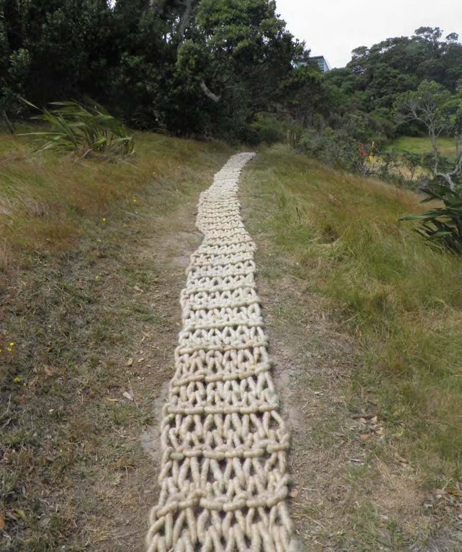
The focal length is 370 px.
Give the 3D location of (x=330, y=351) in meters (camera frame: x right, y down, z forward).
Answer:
(0.54, 0.41, 2.01)

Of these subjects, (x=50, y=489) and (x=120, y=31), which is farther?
(x=120, y=31)

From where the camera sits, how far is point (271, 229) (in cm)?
365

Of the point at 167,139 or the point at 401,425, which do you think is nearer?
the point at 401,425

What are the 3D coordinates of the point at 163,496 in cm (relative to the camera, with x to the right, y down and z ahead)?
(-25, 81, 136)

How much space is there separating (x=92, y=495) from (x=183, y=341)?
35.4 inches

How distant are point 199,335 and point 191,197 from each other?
2936 millimetres

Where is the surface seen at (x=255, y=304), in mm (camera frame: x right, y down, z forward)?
(157, 181, 2383)

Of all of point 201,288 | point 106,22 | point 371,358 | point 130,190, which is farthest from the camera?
point 106,22

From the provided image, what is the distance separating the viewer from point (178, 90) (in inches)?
320

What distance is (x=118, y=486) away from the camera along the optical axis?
55.5 inches

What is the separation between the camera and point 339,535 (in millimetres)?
1225

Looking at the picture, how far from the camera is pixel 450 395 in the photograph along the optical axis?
1.61 m

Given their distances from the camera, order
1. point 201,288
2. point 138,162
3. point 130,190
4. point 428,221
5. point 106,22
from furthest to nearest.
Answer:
point 106,22
point 138,162
point 130,190
point 428,221
point 201,288

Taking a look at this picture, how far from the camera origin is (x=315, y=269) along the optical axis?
9.07ft

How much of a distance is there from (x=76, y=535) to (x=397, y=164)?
9.52m

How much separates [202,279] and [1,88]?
621 cm

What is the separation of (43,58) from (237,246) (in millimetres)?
6460

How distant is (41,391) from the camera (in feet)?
5.41

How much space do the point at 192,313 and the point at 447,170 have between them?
35.4 feet

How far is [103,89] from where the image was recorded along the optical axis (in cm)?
835

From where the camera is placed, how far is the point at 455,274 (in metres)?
2.59
